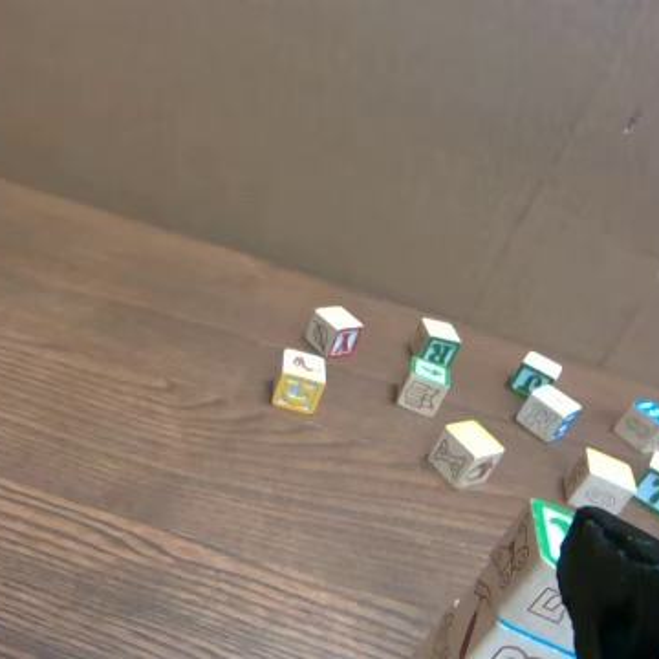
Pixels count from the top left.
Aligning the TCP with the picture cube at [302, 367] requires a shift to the right.
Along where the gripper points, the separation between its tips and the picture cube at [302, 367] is 11 inches.
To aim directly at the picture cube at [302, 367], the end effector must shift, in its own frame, down.
